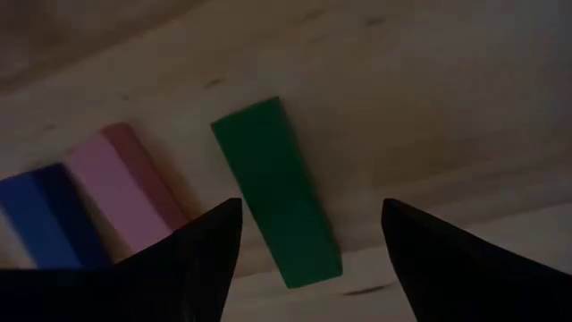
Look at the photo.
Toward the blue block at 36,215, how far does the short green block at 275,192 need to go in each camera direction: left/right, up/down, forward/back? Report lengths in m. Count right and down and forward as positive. [-0.108, 0.012, 0.016]
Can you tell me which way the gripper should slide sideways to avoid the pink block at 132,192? right
